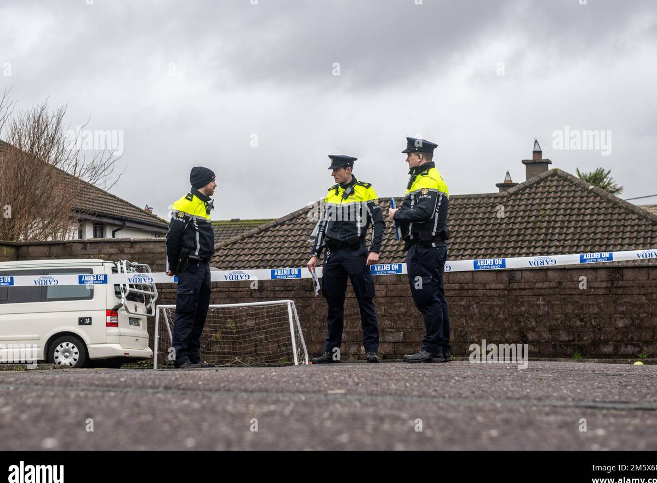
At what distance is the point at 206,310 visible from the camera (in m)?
8.97

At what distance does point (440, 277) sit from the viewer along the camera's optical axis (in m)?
8.65

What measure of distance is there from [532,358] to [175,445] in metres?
13.2

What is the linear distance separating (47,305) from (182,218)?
13.6ft

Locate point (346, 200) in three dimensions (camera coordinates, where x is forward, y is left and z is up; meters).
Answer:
(8.89, -0.19, 0.43)

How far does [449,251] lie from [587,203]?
13.3ft

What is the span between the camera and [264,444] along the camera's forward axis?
10.3 ft

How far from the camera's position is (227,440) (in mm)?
3218

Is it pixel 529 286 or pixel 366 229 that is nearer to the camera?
pixel 366 229

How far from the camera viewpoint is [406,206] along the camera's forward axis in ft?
28.3

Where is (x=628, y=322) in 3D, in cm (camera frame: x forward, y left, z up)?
(1549, -553, -149)

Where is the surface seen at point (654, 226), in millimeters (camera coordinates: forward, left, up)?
(20077, -7801, 347)

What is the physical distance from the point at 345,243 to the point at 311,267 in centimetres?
65

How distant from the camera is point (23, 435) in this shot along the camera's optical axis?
324 centimetres

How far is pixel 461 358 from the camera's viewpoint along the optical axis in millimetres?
15322

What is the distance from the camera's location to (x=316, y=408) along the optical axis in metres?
4.01

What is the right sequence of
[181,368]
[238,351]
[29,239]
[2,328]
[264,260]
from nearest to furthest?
[181,368]
[2,328]
[238,351]
[29,239]
[264,260]

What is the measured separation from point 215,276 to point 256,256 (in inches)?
417

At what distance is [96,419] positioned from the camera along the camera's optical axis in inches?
140

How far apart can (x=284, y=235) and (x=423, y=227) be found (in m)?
14.3

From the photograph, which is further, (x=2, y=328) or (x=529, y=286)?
(x=529, y=286)

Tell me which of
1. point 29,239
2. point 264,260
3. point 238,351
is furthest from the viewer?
point 264,260
